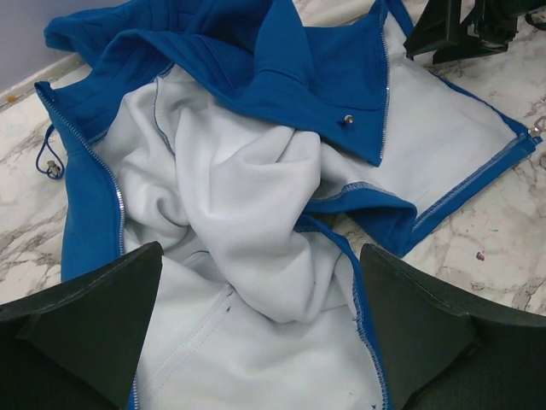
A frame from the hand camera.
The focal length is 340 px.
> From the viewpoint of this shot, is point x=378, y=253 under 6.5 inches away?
yes
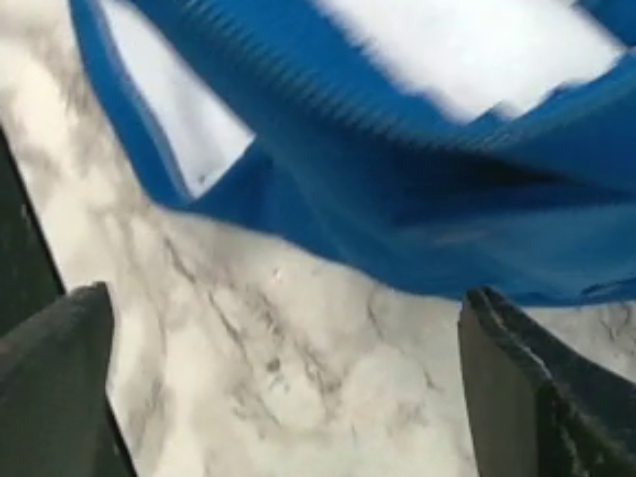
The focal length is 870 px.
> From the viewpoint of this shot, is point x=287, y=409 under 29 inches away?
yes
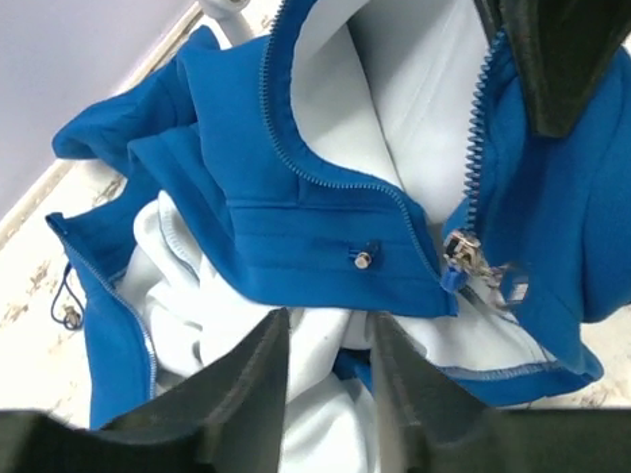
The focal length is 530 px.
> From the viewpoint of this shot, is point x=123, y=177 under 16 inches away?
no
